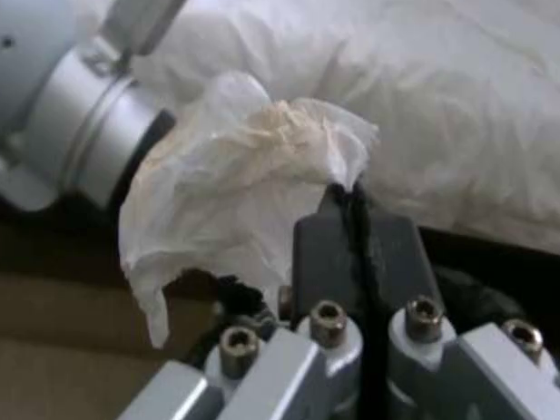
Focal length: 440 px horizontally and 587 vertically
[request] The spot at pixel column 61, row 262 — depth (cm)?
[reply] 106.0 centimetres
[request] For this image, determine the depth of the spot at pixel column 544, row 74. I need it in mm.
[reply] 980 millimetres
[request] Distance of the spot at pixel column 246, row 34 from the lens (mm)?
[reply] 674 millimetres
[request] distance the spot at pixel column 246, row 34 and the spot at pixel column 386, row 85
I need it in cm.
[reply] 23.5 centimetres
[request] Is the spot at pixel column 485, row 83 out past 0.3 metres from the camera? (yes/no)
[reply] Yes
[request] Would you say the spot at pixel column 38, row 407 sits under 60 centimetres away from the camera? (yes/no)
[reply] No
